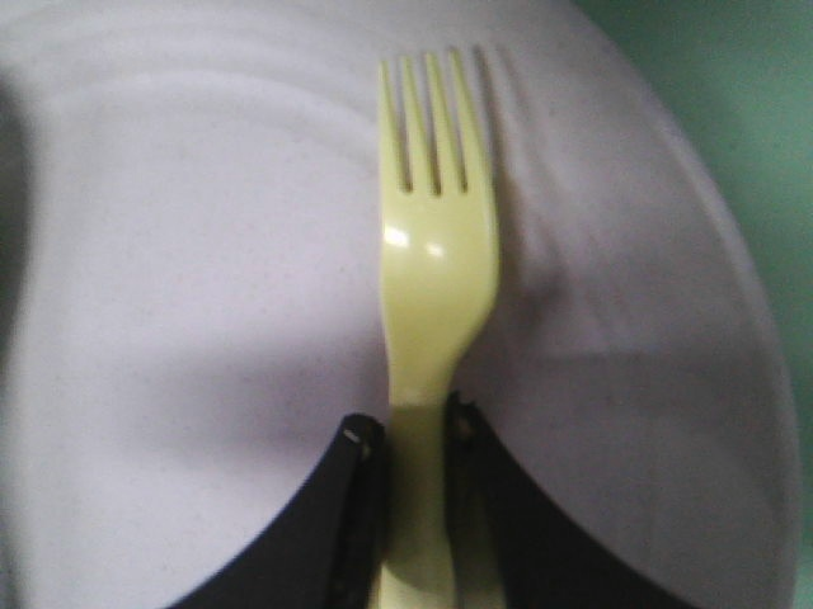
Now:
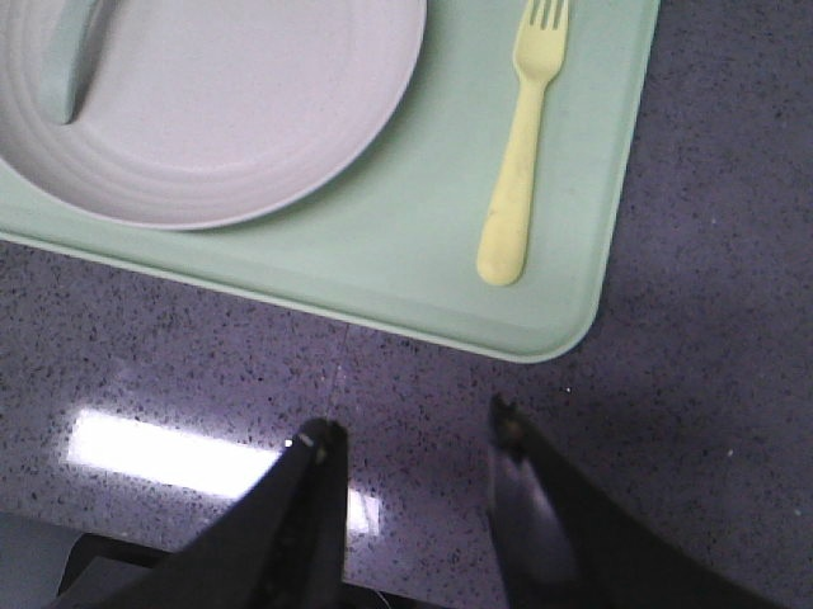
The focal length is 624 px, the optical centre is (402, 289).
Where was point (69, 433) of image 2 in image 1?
out of view
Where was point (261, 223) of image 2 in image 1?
out of view
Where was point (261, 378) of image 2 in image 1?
out of view
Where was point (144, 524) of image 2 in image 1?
out of view
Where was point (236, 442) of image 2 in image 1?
out of view
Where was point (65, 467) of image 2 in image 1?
out of view
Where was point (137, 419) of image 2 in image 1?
out of view
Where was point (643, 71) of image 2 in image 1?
out of view
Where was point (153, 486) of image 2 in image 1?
out of view
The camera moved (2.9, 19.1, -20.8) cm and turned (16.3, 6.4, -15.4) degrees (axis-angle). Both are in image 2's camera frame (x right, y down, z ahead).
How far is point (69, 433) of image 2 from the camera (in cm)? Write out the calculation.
Same point in image 1: out of view, so can't triangulate
Depth ≈ 29.2 cm
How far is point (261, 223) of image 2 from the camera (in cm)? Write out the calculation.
Same point in image 1: out of view, so can't triangulate
Depth ≈ 30.8 cm
